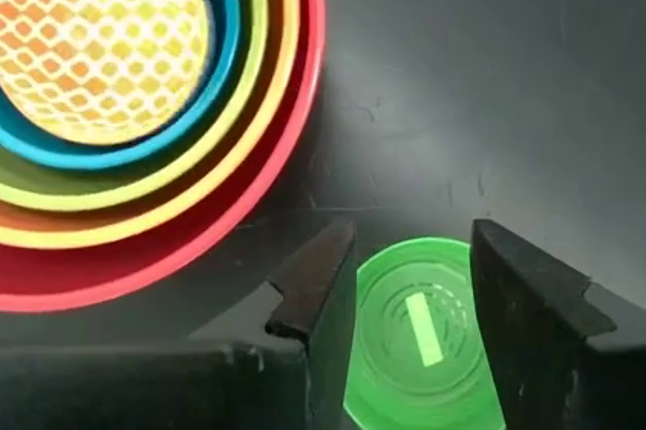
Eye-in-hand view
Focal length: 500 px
Measured from the fingertips, the small dark green bowl seen at (x=420, y=337) is 0.229 meters away.
To line the gripper up with the dotted yellow bowl seen at (x=97, y=25), it needs to move 0.146 meters left.
To be level with the dotted yellow bowl seen at (x=97, y=25), the gripper must still advance 0.166 meters.
According to the wrist camera, the dotted yellow bowl seen at (x=97, y=25) sits relative to the claw's center line at 0.030 meters up.
